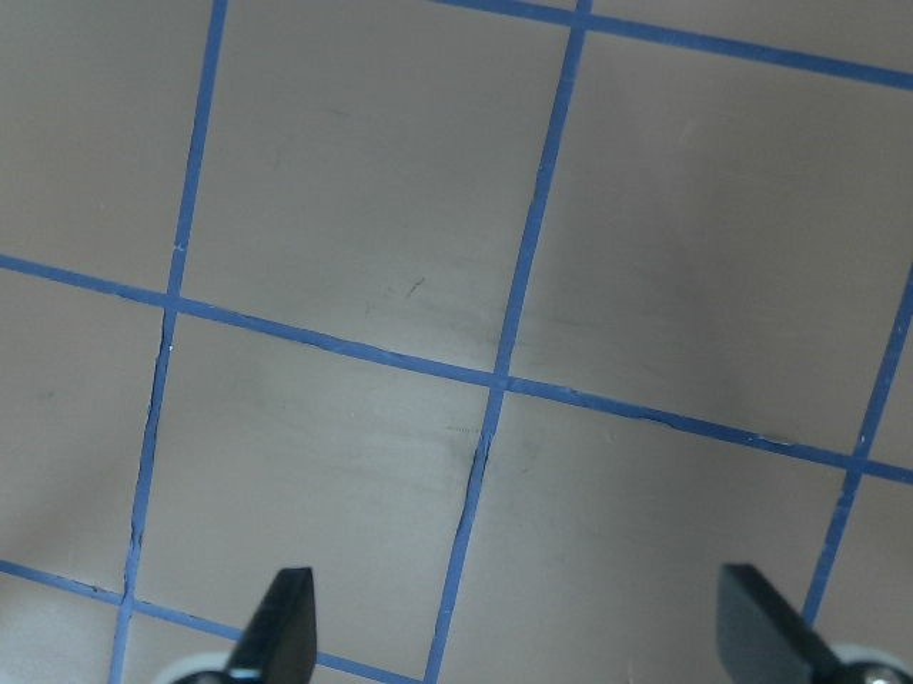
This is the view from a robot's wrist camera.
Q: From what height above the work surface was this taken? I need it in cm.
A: 44.8
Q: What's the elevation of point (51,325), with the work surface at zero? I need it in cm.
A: 0.0
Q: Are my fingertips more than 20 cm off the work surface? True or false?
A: True.
